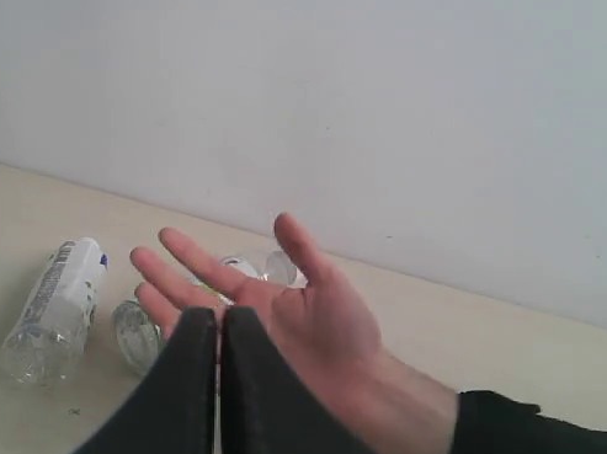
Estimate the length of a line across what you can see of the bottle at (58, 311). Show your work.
True size: about 6.1 cm
Opposite edges: (30, 296), (88, 328)
Size in pixels = sqrt((88 - 30)^2 + (328 - 296)^2) = 66 px
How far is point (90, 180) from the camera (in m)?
0.935
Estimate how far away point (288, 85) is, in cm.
74.0
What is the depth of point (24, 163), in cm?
98.2
